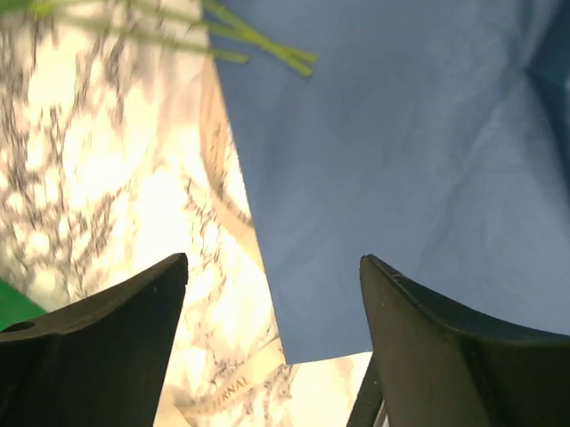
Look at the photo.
Prompt: Determine whether the blue paper seen at (414, 155) is within 0.4 meters of the end-effector fingertips. Answer yes or no.
Response: Yes.

